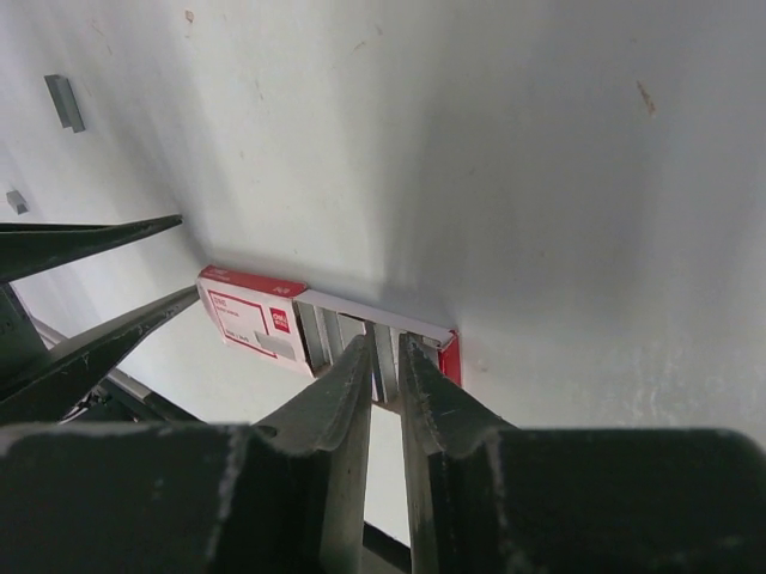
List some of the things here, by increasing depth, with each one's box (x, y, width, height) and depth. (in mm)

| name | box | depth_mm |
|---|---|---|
| red and white box | [197, 265, 117, 110] | 194 |
| gray metal block | [44, 74, 41, 59] | 236 |
| gray metal block | [6, 190, 23, 25] | 383 |

